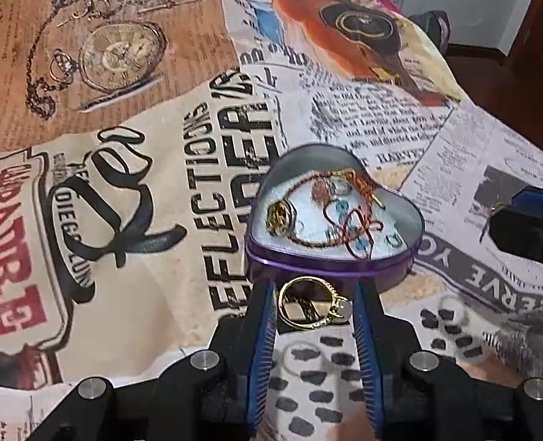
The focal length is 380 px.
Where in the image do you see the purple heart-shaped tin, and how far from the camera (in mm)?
[334,223], 208 mm

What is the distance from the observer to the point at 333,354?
17.3 cm

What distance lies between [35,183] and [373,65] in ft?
1.710

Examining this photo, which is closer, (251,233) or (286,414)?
(286,414)

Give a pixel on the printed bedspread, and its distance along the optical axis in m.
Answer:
[119, 180], 0.269 m

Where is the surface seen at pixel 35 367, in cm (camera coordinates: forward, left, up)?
(16.5, 13.0, -8.1)

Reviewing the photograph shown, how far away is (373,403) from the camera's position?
0.236 ft

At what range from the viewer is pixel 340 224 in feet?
0.680

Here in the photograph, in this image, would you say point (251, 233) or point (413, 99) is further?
point (413, 99)

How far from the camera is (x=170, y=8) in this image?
48.2 centimetres

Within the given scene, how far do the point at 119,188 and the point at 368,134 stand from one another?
0.199 metres

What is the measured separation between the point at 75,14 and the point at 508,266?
23.38 inches

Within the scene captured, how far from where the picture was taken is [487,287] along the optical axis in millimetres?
202

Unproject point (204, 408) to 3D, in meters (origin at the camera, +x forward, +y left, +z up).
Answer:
(0.071, 0.015, -0.039)

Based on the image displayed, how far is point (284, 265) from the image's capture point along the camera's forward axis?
0.603 feet

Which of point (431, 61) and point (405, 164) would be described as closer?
point (405, 164)

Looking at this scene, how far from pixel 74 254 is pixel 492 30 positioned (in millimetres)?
2262

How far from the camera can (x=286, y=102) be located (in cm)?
29.7

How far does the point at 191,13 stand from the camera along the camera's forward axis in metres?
0.476

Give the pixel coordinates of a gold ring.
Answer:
(311, 303)
